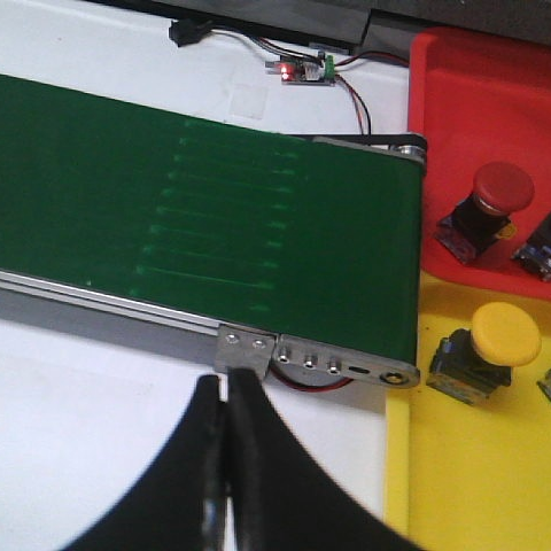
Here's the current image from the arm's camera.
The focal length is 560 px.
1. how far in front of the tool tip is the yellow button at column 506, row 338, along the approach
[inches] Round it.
Approximately 7 in.
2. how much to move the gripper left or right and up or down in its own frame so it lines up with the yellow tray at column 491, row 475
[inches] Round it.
In the gripper frame, pointing the fingers straight at the yellow tray at column 491, row 475 calls for a shift of 6 in to the right and 7 in down.
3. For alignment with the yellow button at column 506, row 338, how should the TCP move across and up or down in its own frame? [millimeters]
The sideways and vertical offset from the gripper's axis to the yellow button at column 506, row 338 is 151 mm to the right and 76 mm down.
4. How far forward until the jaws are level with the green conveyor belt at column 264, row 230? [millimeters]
I'd say 234 mm.
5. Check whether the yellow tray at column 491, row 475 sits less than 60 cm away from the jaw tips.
Yes.
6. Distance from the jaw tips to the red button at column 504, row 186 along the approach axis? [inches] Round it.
Still 10 in.
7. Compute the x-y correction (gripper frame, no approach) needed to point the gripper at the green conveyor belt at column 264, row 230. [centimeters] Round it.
It's 2 cm to the right and 3 cm down in the gripper's frame.
